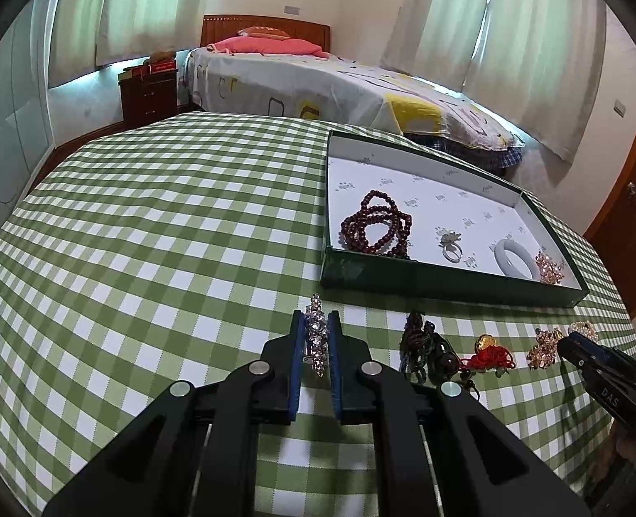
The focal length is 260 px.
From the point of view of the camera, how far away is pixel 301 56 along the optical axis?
144.2 cm

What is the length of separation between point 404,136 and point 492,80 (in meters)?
1.395

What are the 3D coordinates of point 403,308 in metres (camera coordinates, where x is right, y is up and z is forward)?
(0.058, -0.034, 0.166)

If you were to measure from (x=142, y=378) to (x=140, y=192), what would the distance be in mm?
188

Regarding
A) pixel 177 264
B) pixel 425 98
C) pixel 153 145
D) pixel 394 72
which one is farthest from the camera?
pixel 394 72

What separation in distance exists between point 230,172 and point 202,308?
16.3 centimetres

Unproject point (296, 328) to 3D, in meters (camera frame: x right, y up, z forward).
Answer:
(-0.009, -0.028, 0.100)

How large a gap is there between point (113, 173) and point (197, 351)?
262mm

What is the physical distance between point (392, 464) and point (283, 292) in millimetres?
128

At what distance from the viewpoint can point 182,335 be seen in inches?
4.98

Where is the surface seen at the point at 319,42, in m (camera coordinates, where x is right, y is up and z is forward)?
(0.021, 2.291, 1.993)

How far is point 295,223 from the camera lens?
0.207 meters

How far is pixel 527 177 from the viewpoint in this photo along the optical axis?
1224 millimetres

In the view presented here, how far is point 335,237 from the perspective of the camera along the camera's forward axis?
7.90 inches

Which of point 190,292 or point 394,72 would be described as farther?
point 394,72

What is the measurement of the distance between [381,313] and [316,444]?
0.300ft

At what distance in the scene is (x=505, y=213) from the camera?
30.9 cm

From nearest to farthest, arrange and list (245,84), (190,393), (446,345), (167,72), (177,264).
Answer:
(190,393) → (446,345) → (177,264) → (245,84) → (167,72)

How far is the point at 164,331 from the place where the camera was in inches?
4.93

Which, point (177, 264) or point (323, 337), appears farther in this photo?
point (177, 264)

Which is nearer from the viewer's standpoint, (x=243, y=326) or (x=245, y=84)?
(x=243, y=326)

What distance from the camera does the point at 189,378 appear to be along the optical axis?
111mm

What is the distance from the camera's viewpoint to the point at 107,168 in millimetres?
232
